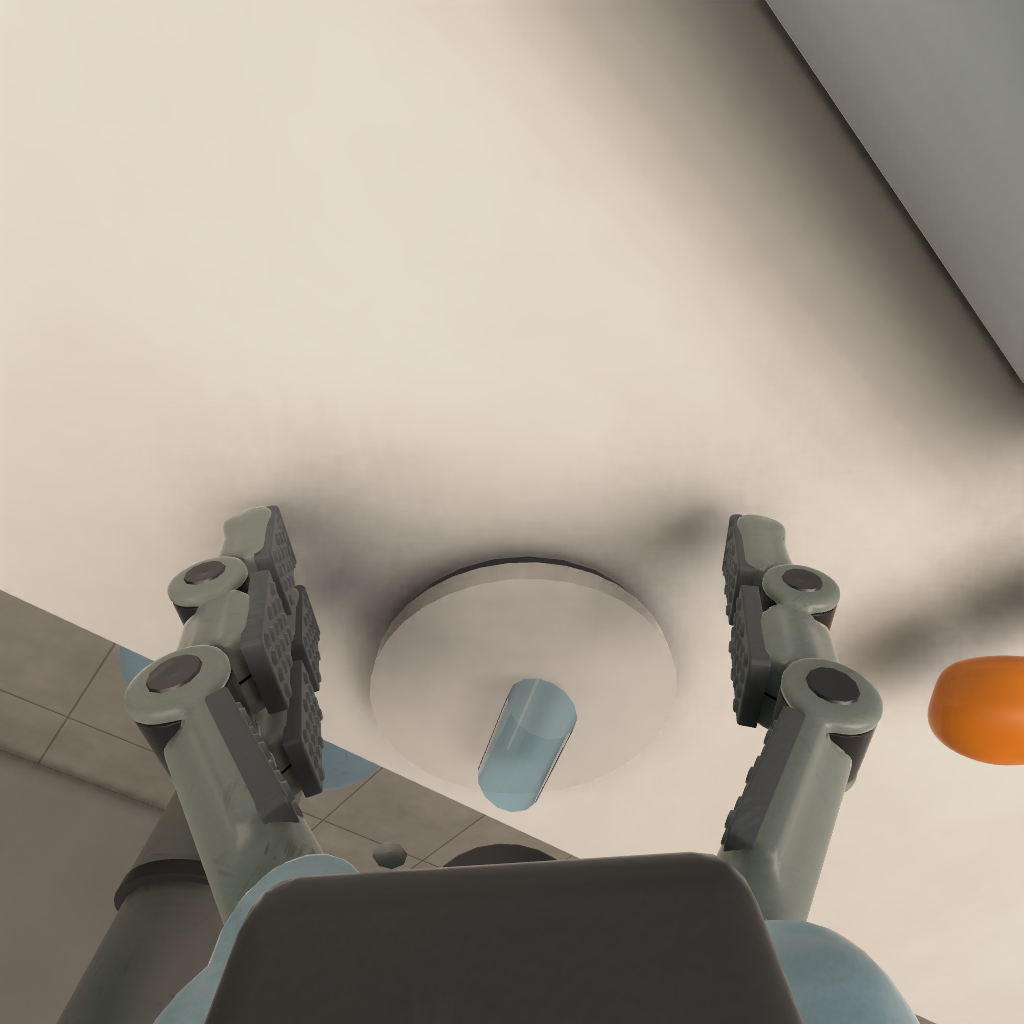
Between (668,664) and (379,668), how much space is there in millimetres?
91

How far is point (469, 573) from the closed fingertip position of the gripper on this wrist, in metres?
0.01

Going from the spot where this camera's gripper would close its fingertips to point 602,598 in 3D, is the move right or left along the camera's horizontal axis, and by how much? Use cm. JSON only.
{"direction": "right", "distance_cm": 2.6}

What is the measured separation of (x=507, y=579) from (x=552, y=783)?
9.5cm

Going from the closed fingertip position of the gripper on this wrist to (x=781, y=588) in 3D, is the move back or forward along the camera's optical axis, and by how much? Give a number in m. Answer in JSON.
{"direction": "back", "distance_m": 0.035}

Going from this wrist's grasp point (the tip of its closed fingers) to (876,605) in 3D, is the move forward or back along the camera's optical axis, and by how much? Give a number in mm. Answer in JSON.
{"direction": "forward", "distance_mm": 29}

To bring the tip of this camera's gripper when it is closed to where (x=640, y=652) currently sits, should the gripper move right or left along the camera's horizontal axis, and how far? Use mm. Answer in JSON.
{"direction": "right", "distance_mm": 40}

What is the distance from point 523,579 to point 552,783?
95 mm

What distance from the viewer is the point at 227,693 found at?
0.08 m

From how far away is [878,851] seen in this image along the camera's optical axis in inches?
9.85

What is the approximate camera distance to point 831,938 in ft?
0.15

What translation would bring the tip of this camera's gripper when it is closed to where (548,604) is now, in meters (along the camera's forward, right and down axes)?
(0.005, 0.011, 0.014)

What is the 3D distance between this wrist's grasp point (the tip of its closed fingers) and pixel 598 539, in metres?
0.03

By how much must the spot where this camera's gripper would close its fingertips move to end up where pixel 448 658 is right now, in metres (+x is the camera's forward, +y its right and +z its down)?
(0.014, -0.020, 0.032)

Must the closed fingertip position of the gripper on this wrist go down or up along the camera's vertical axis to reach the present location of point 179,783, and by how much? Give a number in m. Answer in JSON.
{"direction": "down", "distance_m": 0.025}

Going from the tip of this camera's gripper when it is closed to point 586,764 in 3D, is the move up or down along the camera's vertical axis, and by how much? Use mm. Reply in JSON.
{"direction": "down", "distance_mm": 78}

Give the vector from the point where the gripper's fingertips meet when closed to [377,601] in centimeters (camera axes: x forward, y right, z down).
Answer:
(2.3, -4.4, 1.6)

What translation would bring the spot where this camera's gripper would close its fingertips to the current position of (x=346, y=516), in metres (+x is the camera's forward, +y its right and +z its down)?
(0.007, -0.049, -0.012)

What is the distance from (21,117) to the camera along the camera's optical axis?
10.5 centimetres

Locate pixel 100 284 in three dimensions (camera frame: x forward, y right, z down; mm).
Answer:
(120, -96, -53)
